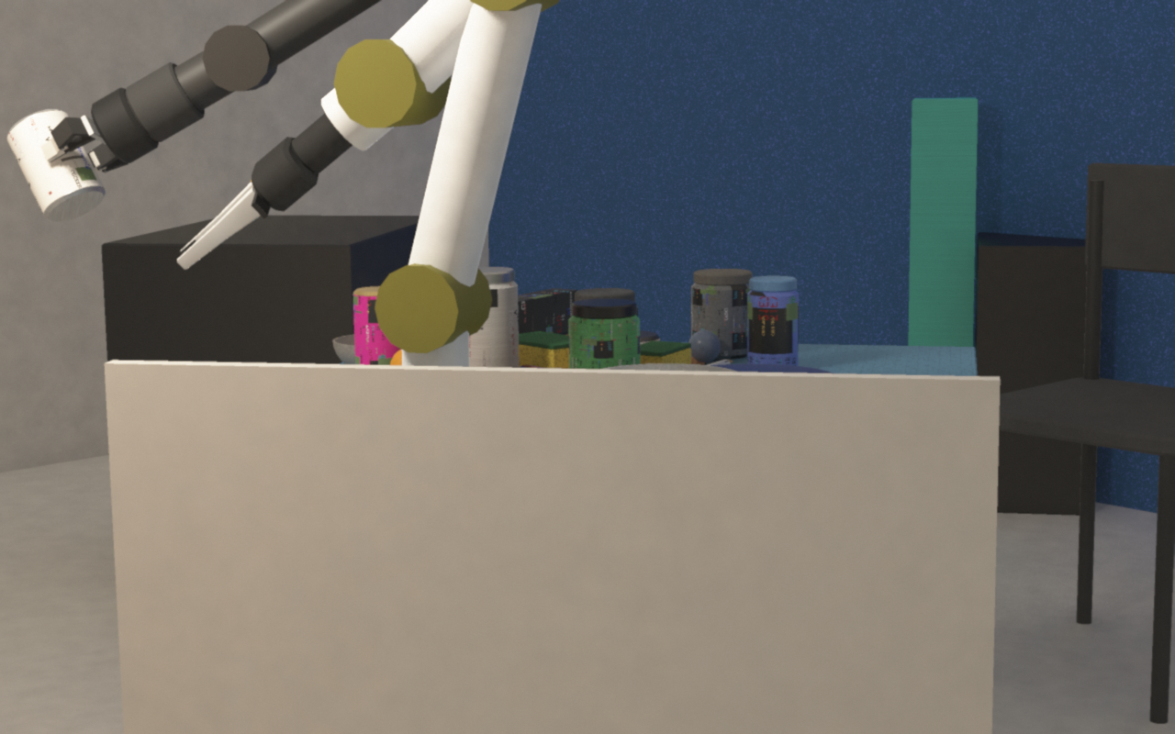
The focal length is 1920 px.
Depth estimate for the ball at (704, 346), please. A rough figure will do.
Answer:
2.5 m
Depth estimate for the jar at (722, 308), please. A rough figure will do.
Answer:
2.6 m
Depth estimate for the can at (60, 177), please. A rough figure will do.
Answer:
2.2 m
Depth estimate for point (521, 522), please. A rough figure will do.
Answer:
1.8 m
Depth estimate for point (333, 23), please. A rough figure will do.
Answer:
2.2 m
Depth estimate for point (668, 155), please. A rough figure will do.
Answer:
5.4 m
